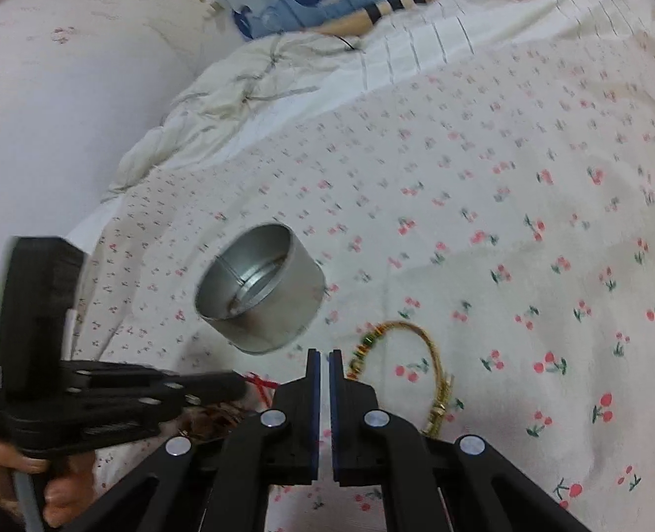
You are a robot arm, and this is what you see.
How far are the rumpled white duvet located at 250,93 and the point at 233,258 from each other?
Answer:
The estimated distance from the point at 233,258 to the rumpled white duvet located at 250,93 is 70.9 centimetres.
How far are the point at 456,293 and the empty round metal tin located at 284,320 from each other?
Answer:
The estimated distance from the empty round metal tin located at 284,320 to the point at 456,293 is 12.6 centimetres.
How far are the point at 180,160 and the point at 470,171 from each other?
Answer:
The estimated distance from the point at 470,171 to the point at 180,160 is 76.1 centimetres.
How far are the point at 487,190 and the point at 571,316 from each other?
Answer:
The estimated distance from the point at 571,316 to the point at 487,190 is 11.3 centimetres.
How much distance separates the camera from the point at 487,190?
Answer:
The depth at the point at 487,190 is 19.9 centimetres.
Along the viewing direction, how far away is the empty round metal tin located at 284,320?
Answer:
The distance from the camera to the empty round metal tin located at 284,320 is 22.5 centimetres.
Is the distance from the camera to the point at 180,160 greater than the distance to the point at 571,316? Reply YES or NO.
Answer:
YES
